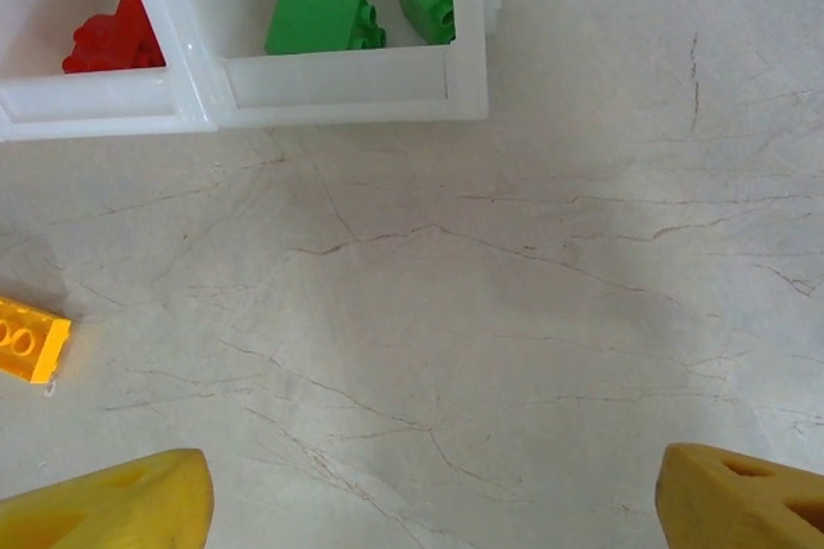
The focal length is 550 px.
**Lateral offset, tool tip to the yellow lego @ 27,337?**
193 millimetres left

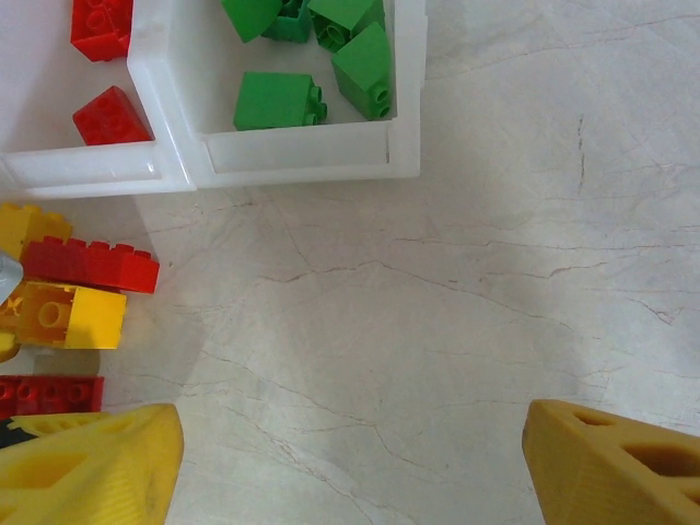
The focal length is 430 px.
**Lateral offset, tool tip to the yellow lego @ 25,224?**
186 millimetres left

